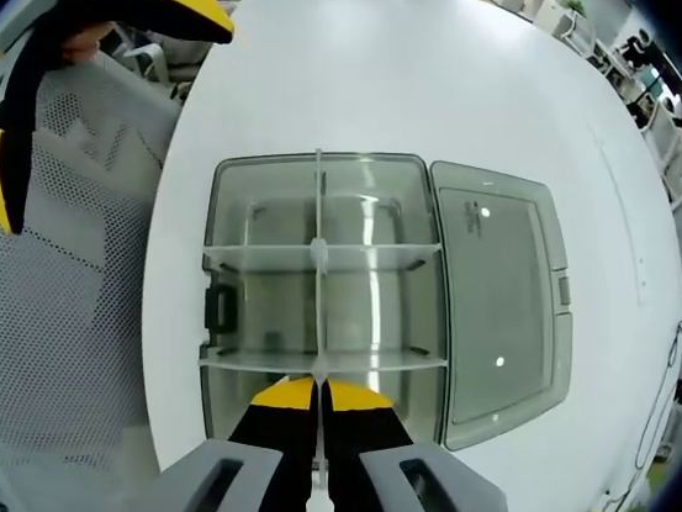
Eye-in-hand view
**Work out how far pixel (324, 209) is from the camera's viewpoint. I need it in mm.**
171 millimeters

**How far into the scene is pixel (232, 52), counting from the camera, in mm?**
222 millimeters

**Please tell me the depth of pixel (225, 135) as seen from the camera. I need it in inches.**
7.4 inches

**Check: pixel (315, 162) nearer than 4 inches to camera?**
no

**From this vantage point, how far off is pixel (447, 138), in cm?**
19.4 centimeters

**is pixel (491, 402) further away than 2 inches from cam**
yes

